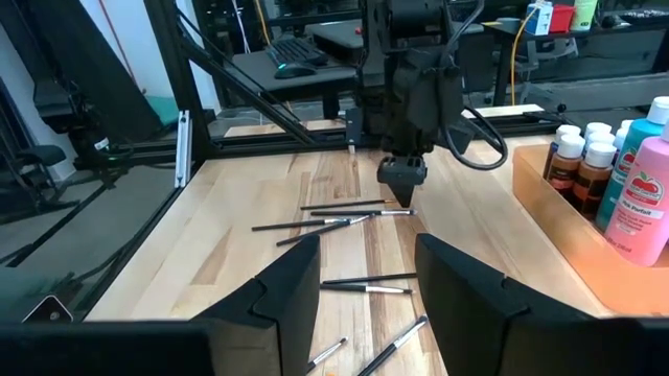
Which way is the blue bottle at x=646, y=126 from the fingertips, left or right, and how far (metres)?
Roughly 0.309 m right.

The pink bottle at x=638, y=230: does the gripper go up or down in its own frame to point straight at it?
Move down.

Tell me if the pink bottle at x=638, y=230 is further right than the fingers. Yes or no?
Yes.

